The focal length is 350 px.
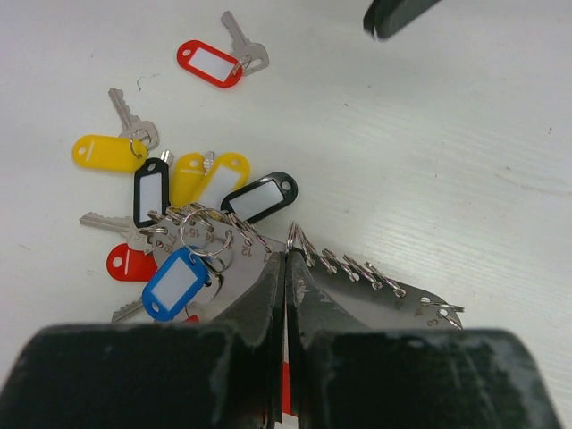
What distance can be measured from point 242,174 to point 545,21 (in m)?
0.232

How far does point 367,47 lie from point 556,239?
0.167m

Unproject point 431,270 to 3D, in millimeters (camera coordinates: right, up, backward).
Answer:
(80, -32, -198)

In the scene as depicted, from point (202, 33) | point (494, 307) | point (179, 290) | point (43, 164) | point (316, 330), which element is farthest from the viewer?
point (202, 33)

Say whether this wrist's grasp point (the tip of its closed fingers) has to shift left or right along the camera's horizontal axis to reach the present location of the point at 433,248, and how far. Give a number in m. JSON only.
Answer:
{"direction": "right", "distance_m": 0.085}

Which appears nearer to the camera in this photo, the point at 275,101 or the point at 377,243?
the point at 377,243

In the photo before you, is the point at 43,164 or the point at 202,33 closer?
the point at 43,164

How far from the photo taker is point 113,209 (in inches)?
8.20

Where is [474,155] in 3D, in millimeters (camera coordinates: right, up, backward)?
(113, 36, -214)

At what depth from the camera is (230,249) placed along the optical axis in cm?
16.7

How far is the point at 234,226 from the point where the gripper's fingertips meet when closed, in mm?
34

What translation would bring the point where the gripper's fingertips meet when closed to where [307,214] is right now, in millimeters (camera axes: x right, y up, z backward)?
(12, 19, -57)

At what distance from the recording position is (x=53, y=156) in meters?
0.217

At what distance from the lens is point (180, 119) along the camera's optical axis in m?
0.222

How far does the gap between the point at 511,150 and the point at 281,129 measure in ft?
0.473

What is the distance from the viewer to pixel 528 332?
0.190 metres

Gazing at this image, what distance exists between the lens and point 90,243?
0.204m

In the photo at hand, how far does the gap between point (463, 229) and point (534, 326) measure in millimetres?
64

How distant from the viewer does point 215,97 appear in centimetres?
22.5

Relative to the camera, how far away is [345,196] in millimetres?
209

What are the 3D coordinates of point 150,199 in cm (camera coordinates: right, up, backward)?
(-8.4, 0.8, -20.8)

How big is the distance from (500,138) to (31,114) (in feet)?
0.985

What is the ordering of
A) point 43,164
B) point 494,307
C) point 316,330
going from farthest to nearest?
point 43,164 → point 494,307 → point 316,330

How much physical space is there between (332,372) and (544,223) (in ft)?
0.744

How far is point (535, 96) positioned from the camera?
223mm

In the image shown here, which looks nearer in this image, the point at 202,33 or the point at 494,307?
the point at 494,307

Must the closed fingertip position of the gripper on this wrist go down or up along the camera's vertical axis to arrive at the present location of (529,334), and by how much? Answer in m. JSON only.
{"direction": "down", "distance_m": 0.047}
